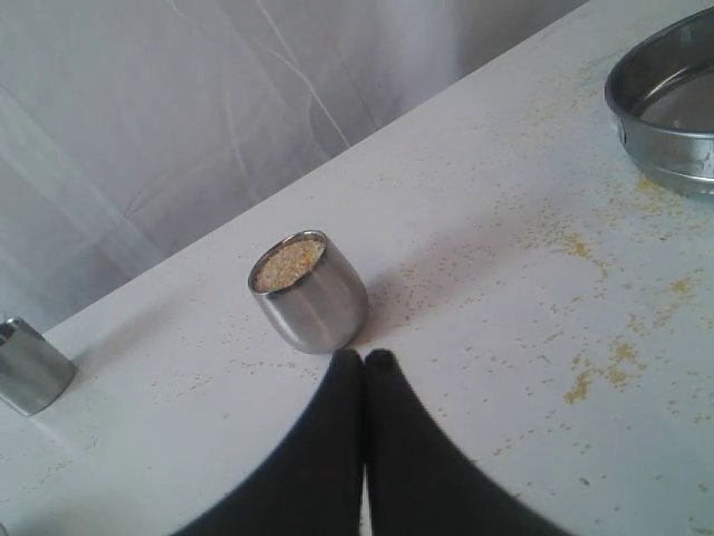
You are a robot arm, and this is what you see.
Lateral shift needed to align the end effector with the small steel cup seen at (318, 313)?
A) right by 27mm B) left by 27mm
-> B
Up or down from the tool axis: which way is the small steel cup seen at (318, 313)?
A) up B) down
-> B
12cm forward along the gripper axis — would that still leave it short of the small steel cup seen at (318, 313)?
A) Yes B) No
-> A
